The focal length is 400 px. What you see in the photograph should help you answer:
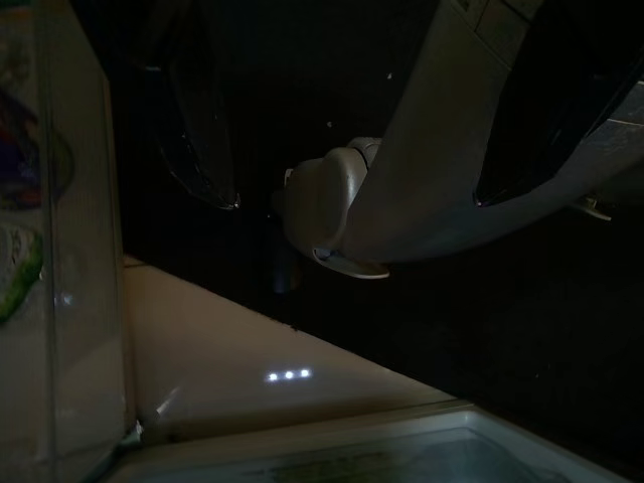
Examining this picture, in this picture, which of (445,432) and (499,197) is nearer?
(499,197)

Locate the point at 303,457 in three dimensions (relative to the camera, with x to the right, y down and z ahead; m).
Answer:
(-0.031, 0.320, 0.610)

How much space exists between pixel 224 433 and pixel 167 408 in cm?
10.3

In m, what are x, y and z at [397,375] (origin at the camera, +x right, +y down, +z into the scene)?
(0.130, 0.220, 0.695)

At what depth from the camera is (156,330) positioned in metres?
0.647

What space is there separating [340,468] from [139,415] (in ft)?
1.093

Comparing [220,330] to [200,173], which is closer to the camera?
[200,173]

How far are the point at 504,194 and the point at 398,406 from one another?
66.7cm

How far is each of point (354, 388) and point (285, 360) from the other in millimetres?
130

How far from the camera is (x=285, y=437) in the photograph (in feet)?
2.125

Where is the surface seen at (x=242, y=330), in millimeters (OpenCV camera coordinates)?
(-136, 135, 664)

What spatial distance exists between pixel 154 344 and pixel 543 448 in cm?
56.5

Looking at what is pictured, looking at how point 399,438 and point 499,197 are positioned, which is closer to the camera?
point 499,197

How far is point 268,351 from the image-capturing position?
66.8cm

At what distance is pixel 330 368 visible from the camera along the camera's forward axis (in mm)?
681

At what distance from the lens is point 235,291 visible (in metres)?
0.662

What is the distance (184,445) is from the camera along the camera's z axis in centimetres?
63.1

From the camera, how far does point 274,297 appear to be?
668 mm

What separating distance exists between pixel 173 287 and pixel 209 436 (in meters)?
0.253

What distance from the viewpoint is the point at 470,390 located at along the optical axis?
701 mm

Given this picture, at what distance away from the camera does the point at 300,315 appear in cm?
67.2
